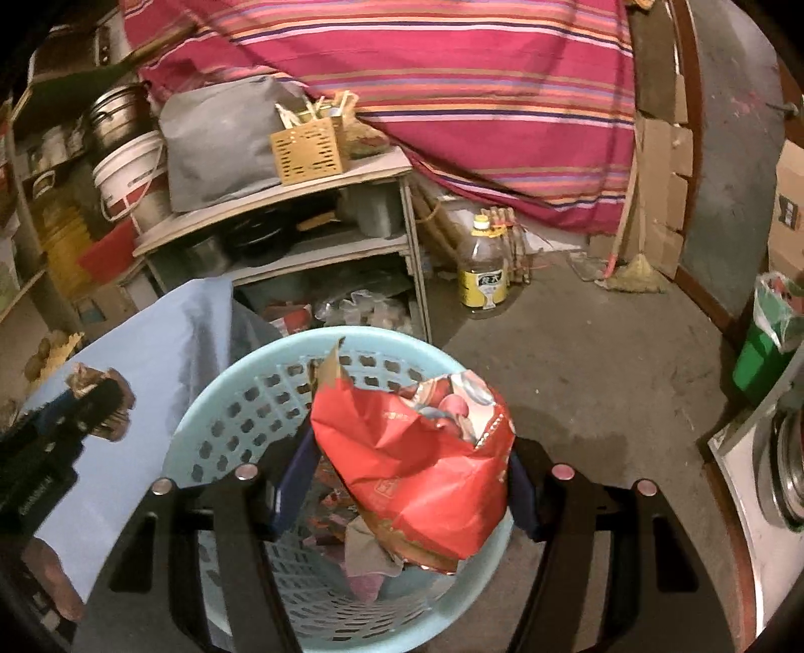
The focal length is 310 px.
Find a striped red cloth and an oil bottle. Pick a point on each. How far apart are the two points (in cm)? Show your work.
Striped red cloth: pixel (509, 103), depth: about 75.1 cm
Oil bottle: pixel (481, 257), depth: about 90.8 cm
Difference across the image: about 51.5 cm
Depth difference = 90.8 - 75.1 = 15.7 cm
Total distance = sqrt(difference across the image^2 + depth difference^2) = sqrt(51.5^2 + 15.7^2) = 53.8 cm
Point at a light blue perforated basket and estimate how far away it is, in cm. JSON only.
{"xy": [258, 402], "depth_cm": 25.7}
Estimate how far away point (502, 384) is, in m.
0.818
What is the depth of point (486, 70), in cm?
67.7
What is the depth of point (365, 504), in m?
0.081
